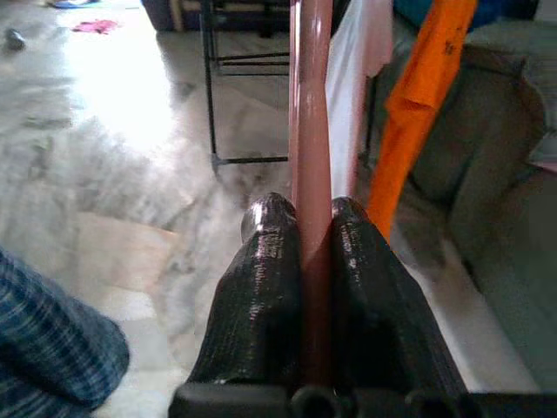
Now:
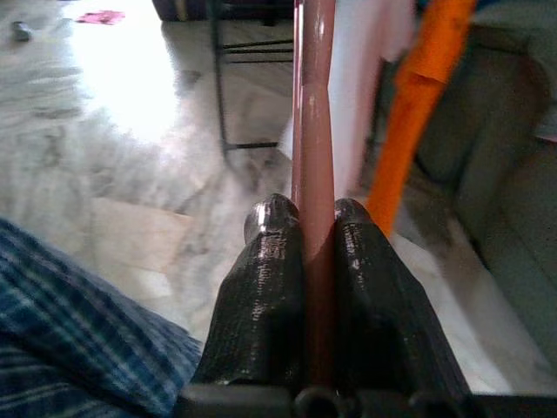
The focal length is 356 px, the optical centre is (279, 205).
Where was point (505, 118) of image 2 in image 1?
[498, 140]
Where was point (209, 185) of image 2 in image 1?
[198, 201]
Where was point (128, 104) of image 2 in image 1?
[119, 116]
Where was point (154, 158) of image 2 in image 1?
[143, 172]
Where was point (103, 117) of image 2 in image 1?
[93, 128]
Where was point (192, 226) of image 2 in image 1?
[179, 244]
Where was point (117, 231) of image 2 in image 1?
[102, 247]
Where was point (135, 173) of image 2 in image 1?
[123, 187]
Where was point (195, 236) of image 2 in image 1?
[181, 254]
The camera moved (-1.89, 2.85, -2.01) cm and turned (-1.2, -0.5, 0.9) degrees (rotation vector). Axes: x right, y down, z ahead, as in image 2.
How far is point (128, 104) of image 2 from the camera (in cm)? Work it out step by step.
Match in image 1: (119, 116)
Lens distortion: small
With the camera's turn undone = (119, 116) rotated by (1.2, 0.5, -0.9) degrees = (120, 111)
Disparity in x = 120 - 128 = -8 px, too small to triangulate
Estimated depth ≈ 130.9 cm
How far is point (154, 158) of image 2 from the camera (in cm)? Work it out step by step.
Match in image 1: (143, 172)
Lens distortion: small
With the camera's turn undone = (143, 172) rotated by (1.2, 0.5, -0.9) degrees = (146, 167)
Disparity in y = 167 - 158 = 9 px, too small to triangulate
Estimated depth ≈ 111.2 cm
